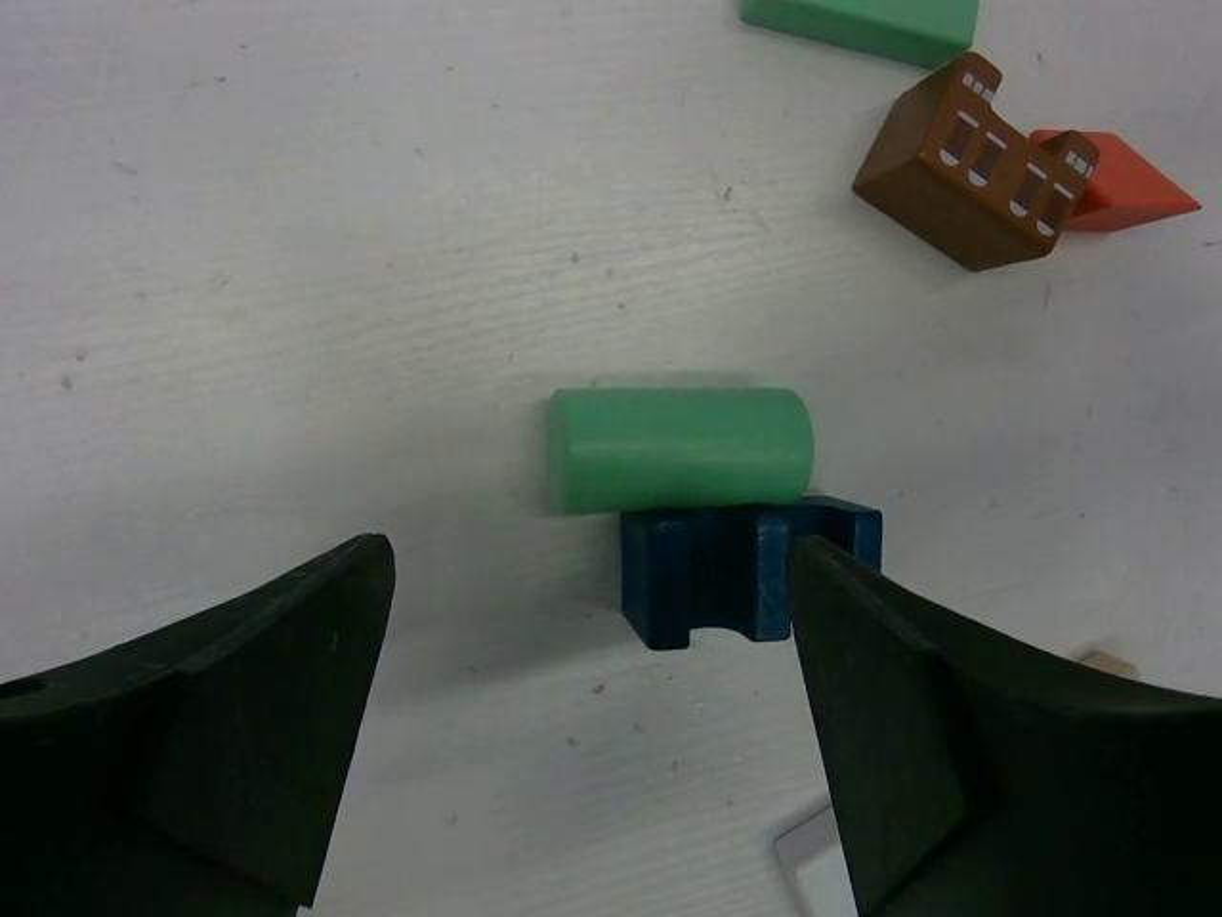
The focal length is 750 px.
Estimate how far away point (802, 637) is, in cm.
13.9
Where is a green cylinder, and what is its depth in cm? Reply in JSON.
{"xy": [680, 446], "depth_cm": 16.7}
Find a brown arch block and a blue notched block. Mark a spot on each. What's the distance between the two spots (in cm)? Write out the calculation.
Brown arch block: at (972, 165), depth ≈ 17.5 cm
Blue notched block: at (745, 570), depth ≈ 17.5 cm
Gap in the image plane ≈ 11.0 cm
Depth gap = 17.5 − 17.5 = 0.0 cm
Distance = √(gap in the image plane² + depth gap²) = √(11.0² + 0.0²) = 11.0 cm
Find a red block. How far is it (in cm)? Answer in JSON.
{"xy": [1127, 182], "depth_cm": 19.4}
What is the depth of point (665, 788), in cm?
20.5
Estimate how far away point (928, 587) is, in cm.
22.3
